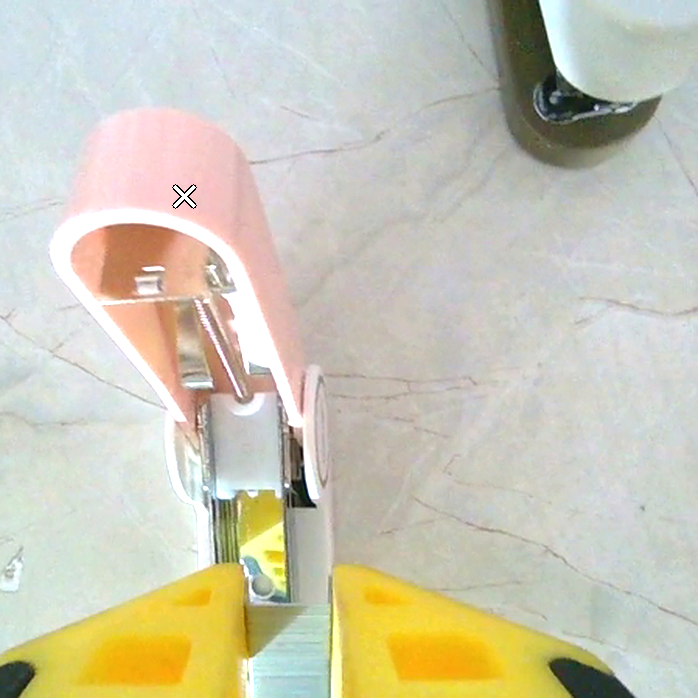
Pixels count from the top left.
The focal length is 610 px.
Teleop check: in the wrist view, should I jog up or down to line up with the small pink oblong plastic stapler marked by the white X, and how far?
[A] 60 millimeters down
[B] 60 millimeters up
[B]

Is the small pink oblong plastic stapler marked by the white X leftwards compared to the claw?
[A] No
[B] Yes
[B]

